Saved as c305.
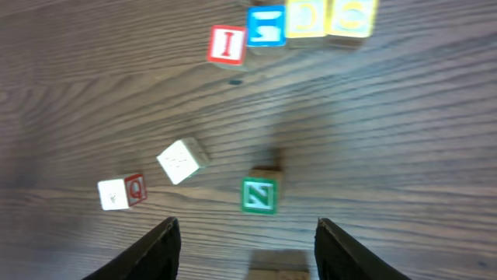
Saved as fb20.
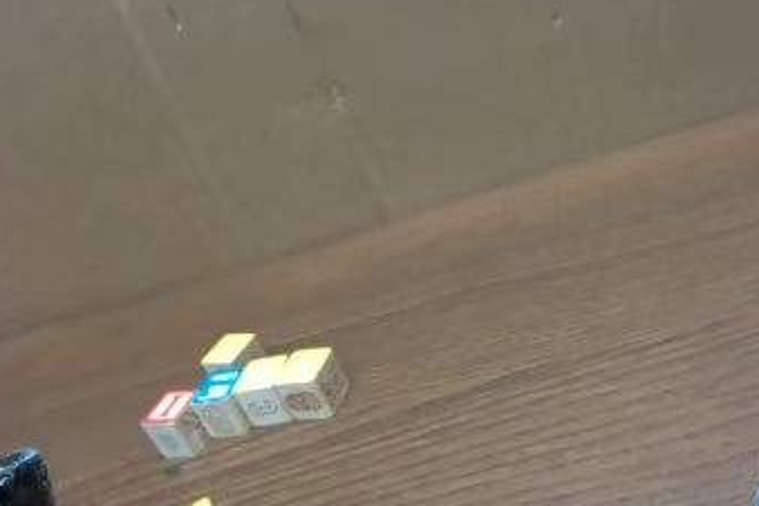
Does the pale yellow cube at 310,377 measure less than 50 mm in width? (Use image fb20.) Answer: yes
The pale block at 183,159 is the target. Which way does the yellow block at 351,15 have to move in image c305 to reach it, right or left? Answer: left
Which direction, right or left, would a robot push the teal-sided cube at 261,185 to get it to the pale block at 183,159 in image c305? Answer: left
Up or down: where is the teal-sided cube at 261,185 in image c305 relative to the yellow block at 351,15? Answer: down
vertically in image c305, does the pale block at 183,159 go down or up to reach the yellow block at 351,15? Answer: up
